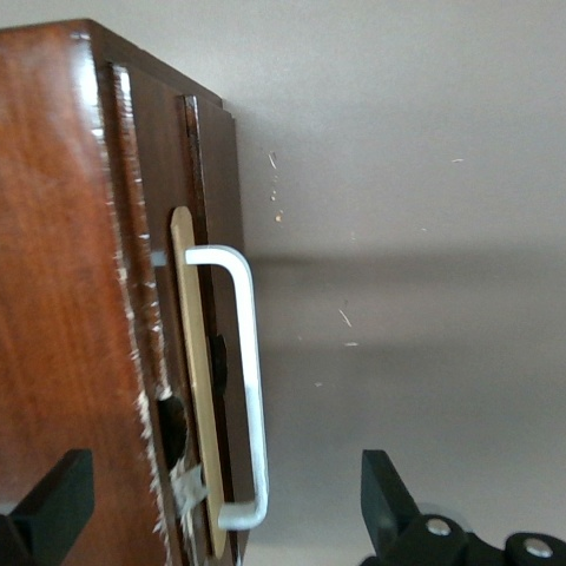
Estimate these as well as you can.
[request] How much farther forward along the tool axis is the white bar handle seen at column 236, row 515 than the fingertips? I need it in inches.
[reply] 3.6 inches.
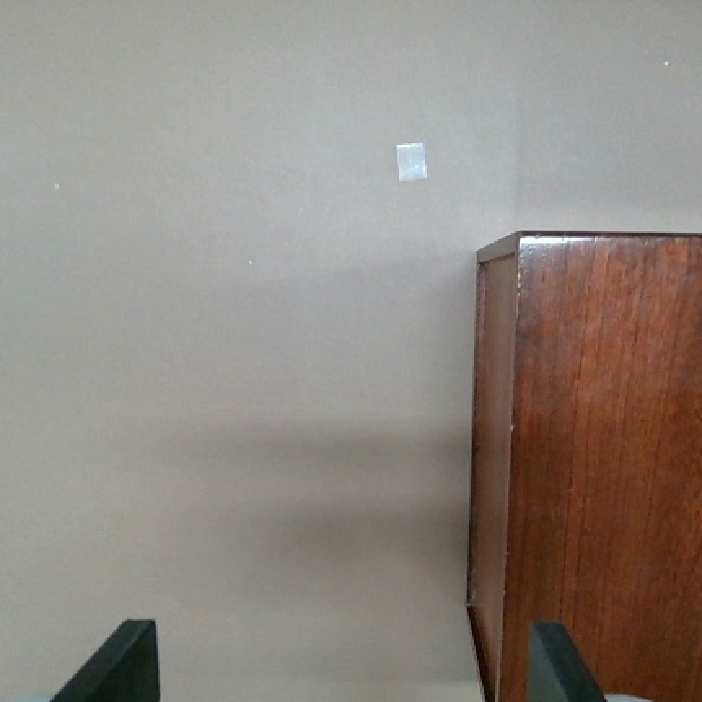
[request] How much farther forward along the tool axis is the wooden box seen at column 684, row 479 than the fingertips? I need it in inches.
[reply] 8.4 inches.
